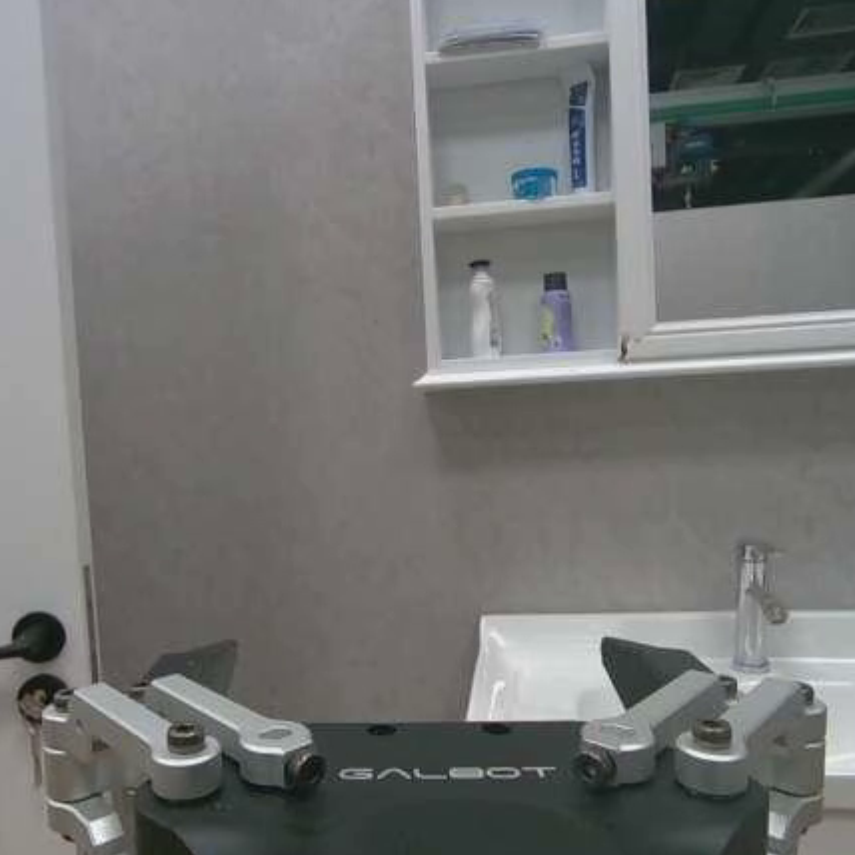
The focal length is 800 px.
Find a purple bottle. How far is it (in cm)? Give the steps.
Location: (558, 304)
Endpoints: (549, 272), (558, 350)
Apparent size = sqrt((558 - 549)^2 + (350 - 272)^2) = 79 px
Physical size: about 2.6 cm
Depth = focal length * physical size / apparent size = 800 * 2.6 / 79 = 26.3 cm
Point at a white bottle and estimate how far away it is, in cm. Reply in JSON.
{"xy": [486, 332], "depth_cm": 26.7}
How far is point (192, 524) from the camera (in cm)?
29.4
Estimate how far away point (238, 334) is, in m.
0.288
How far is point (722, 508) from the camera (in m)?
0.242
